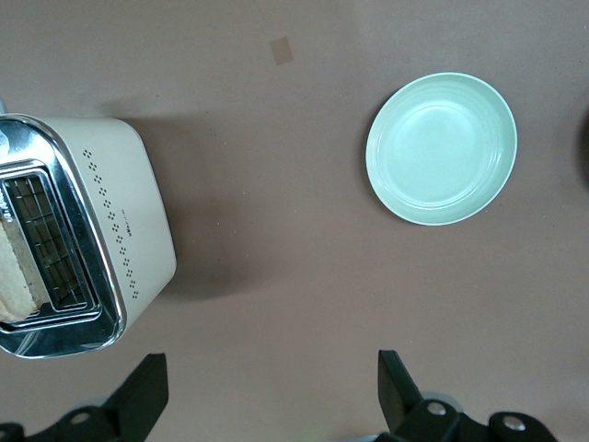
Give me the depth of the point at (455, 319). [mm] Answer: 561 mm, roughly.
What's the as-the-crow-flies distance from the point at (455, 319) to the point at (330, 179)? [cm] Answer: Around 29.9 cm, point to point.
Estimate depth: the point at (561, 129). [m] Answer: I'd estimate 0.481 m.
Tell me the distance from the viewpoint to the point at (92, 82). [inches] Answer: Approximately 18.7 in.
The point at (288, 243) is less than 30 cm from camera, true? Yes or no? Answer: No.
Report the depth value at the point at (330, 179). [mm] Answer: That's 505 mm.
